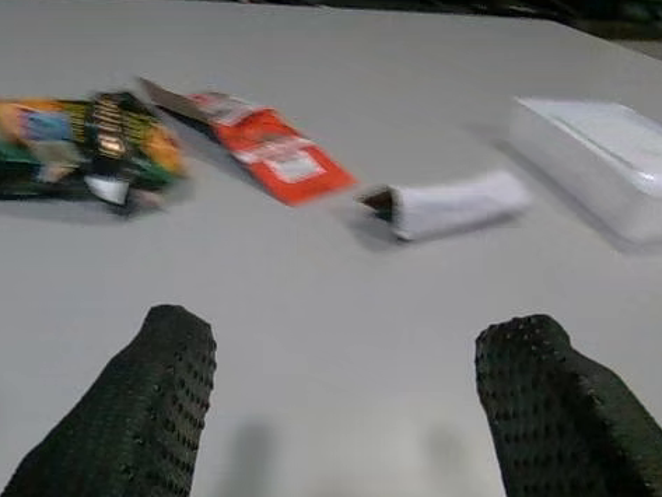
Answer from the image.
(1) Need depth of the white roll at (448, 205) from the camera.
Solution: 10.9 inches
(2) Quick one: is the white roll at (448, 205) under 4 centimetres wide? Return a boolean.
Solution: true
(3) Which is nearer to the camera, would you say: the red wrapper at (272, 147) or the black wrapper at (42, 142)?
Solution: the black wrapper
